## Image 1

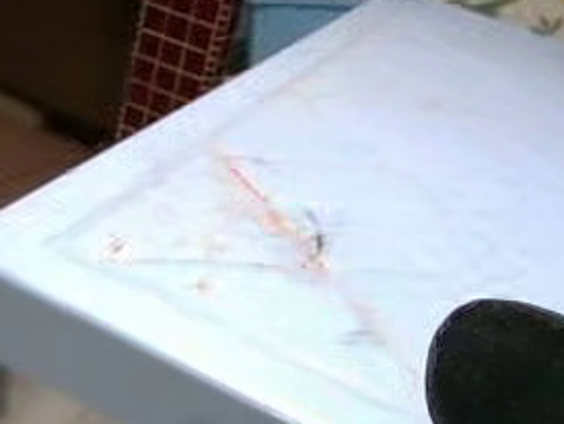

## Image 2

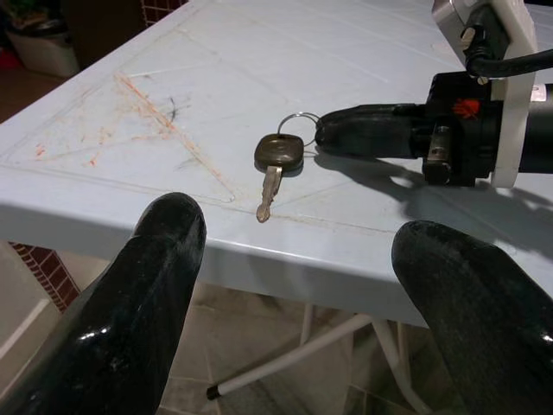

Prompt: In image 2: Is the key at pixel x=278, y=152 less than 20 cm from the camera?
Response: no

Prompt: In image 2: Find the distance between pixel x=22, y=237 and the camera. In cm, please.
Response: about 22.7 cm

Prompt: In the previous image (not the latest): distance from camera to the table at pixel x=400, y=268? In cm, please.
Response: about 39.8 cm

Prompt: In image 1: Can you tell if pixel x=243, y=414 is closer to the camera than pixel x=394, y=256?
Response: yes

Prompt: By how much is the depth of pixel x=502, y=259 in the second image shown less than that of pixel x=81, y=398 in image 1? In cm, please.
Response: 24.1 cm

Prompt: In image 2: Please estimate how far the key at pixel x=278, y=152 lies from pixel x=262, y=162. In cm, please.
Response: about 1.3 cm

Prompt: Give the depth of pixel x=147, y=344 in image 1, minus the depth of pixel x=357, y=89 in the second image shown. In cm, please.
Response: -5.5 cm

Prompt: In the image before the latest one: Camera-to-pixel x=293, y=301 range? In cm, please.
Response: about 34.5 cm

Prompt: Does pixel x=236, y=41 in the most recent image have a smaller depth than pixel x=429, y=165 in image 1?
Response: yes

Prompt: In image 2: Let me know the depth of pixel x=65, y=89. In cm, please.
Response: about 30.7 cm

